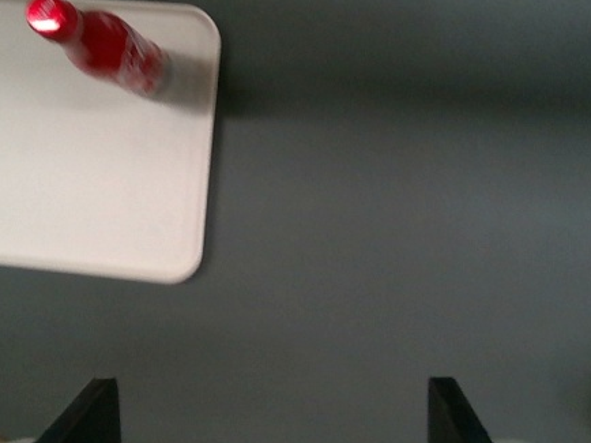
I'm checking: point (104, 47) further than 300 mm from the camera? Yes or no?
yes

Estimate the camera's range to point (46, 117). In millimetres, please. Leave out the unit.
520

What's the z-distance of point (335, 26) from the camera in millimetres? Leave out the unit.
503

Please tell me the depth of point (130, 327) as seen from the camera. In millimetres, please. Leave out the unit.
534

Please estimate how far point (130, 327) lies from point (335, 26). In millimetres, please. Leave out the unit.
362

